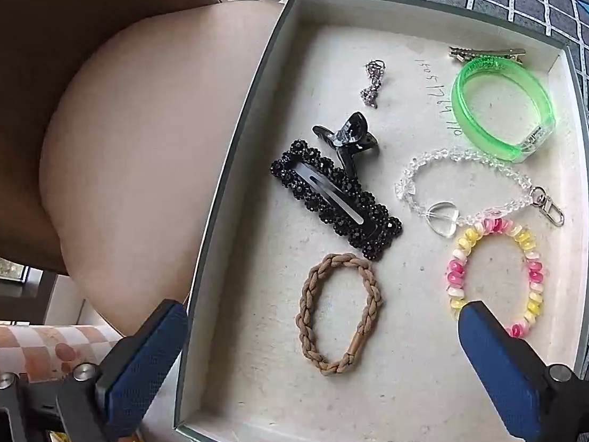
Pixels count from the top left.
[request] the black beaded clip at <338, 198> how wide
Report lengths in mm. No need to be exact. Tell me briefly.
[reply] Around 29 millimetres, I'd say.
[request] From the image, estimate how long the black beaded clip at <338, 198> really is. Report lengths in mm. No need to be exact. Answer in a sentence.
[reply] My estimate is 81 millimetres.
[request] Estimate how far from the lens the shallow white box is. Report lengths in mm. No need to be exact. Tell me briefly.
[reply] 154 millimetres or so.
